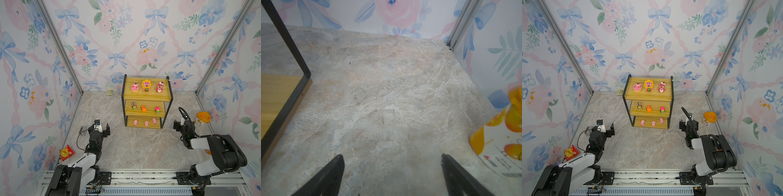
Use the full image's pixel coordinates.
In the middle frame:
### Give the fingertip-relative position of the yellow-lidded cup @ (x=519, y=132), gripper frame. Measure in millimetres.
131 mm right, 7 mm up and 22 mm forward to reach the yellow-lidded cup @ (x=519, y=132).

